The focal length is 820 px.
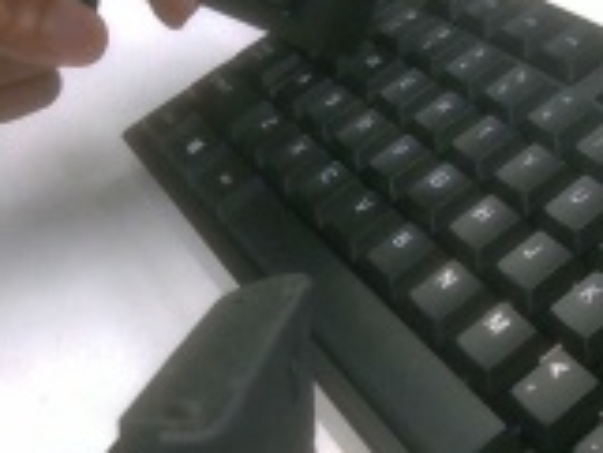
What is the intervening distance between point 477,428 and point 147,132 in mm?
172

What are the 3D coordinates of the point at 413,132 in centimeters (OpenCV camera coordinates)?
(3.3, -2.7, 23.3)

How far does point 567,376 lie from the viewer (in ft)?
0.51

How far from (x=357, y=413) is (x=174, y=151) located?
0.12 m

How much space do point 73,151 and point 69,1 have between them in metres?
0.10

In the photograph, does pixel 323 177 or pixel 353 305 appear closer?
pixel 353 305

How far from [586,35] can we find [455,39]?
0.138ft

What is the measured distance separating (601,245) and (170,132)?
153 mm

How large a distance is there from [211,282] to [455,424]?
10.7cm

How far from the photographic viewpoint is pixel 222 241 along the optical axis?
239 millimetres

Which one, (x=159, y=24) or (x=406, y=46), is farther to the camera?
(x=159, y=24)

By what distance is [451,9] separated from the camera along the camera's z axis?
0.866 ft

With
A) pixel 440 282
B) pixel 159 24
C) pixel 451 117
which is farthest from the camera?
pixel 159 24

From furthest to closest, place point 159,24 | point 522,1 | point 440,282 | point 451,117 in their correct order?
point 159,24, point 522,1, point 451,117, point 440,282

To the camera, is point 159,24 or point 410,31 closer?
point 410,31

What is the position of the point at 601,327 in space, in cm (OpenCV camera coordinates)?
(6.2, 2.1, 16.0)

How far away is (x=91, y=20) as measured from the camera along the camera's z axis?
24.1cm

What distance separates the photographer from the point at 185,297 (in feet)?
0.82

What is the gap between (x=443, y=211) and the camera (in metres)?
0.20

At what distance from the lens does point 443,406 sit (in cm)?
16.6

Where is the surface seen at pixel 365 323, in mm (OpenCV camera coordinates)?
(15, 23, 191)

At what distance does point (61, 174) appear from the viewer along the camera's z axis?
322mm

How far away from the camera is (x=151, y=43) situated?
1.203 feet
